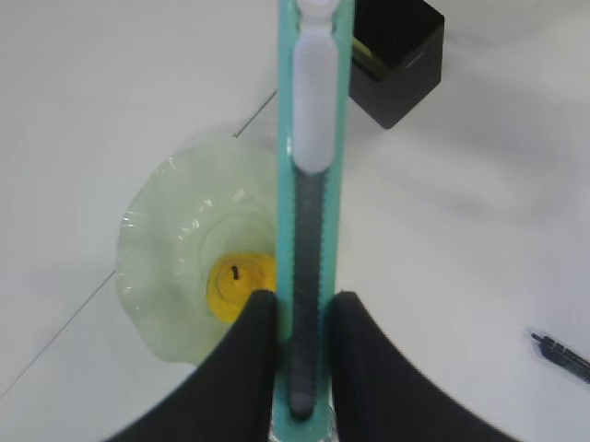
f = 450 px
- whether the pear located at (238, 286) is farther from the viewer than point (49, 279)
- no
- Camera distance of the knife located at (314, 212)? I need it in m.
- approximately 0.099 meters
- How far from the camera would you say the plate located at (161, 266) is? I need it in m.
- approximately 0.472 meters
- Estimate how far from the lens point (145, 42) is. I need it in m.
- approximately 0.572 meters
- Checking: how far is the pear located at (238, 286) from the plate located at (161, 266)? I need it in m.
- approximately 0.130 meters
- Camera distance of point (223, 216)? I need it in m.
- approximately 0.487 meters
- What depth would a depth sensor at the camera report for point (50, 134)? I need it in m.
- approximately 0.580 meters
